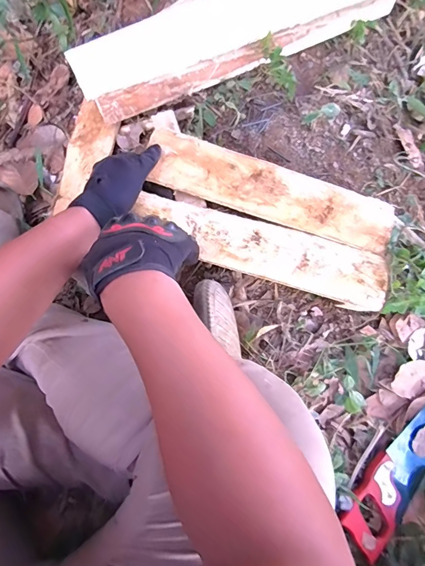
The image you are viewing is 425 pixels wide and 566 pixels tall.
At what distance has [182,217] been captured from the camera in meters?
0.506

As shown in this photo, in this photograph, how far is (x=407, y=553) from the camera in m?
0.543

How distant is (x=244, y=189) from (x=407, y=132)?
0.440m

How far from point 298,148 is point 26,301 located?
19.36 inches

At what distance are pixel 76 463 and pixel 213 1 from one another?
715mm

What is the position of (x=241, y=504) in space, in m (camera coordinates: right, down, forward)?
(0.019, 0.144, 0.233)

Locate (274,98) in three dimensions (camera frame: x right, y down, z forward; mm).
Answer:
(109, -326, 633)

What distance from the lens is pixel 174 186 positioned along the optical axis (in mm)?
523

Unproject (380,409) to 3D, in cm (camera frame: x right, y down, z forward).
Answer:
(28.6, 21.6, 61.1)

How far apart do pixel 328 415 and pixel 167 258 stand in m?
0.414

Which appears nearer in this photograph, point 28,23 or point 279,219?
point 279,219

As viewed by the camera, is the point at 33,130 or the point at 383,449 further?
the point at 33,130

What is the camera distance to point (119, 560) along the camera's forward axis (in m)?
0.340

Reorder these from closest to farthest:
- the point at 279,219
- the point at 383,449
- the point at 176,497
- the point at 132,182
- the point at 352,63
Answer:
the point at 176,497
the point at 132,182
the point at 279,219
the point at 383,449
the point at 352,63

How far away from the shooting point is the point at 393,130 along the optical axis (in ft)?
2.315

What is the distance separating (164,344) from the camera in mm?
278

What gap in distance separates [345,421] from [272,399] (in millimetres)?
348

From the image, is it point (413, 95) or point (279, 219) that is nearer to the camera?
point (279, 219)

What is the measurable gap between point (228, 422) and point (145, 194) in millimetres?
354

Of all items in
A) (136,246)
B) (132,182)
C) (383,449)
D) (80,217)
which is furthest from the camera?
(383,449)

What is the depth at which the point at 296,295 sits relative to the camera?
581 millimetres

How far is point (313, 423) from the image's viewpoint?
0.348 meters

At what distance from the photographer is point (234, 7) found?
59.1 cm
